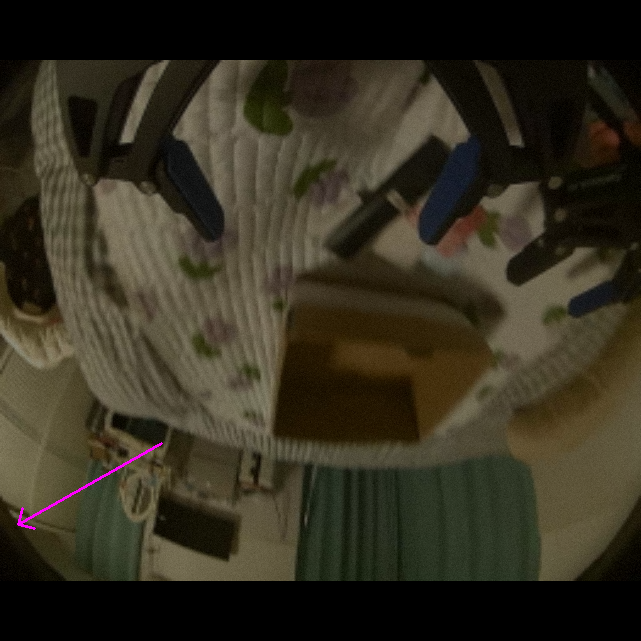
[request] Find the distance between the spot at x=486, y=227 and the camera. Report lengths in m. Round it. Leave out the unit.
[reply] 0.21
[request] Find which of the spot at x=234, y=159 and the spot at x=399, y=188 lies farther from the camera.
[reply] spot at x=399, y=188
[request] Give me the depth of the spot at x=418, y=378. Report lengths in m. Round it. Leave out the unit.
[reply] 0.36
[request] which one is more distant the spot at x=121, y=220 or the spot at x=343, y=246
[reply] spot at x=343, y=246
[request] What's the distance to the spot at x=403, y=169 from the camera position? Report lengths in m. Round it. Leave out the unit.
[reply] 0.18
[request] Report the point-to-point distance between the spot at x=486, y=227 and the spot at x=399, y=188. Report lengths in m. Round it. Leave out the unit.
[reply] 0.12
